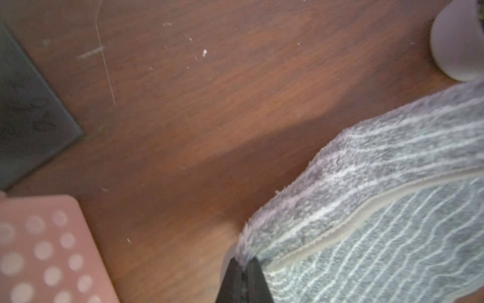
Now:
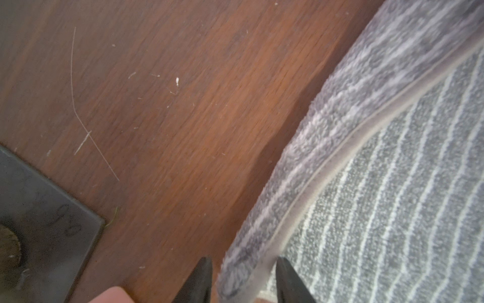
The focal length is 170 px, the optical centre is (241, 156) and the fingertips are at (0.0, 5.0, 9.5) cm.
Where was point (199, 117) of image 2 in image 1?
[211, 90]
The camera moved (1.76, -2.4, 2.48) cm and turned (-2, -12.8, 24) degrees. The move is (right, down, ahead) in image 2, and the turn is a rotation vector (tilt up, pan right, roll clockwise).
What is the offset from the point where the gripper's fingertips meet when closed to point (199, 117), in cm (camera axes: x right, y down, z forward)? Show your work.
In image 1: (211, 90)
Lens distortion: small
Corrected for the turn = (211, 90) rotated by (2, 12.8, -24) degrees = (223, 95)
Parallax in x = 223 - 199 = 24 px
Pixels from centre = 223 - 241 = -18 px
Depth = (focal length · move right - pixels from centre · move ahead) / parallax = (170 · 1.76 - (-18) · 2.48) / 24 = (299.2 - (-44.64)) / 24 = 343.84 / 24 = 14.3 cm
Right of the camera ≈ -3.5 cm
Down from the camera ≈ -3.1 cm
From the fingertips = (right, down, depth) - fingertips = (-3.5, -3.1, 14.3) - (0.0, 5.0, 9.5) = (-3.5, -8.1, 4.8) cm
Between the fingers? no
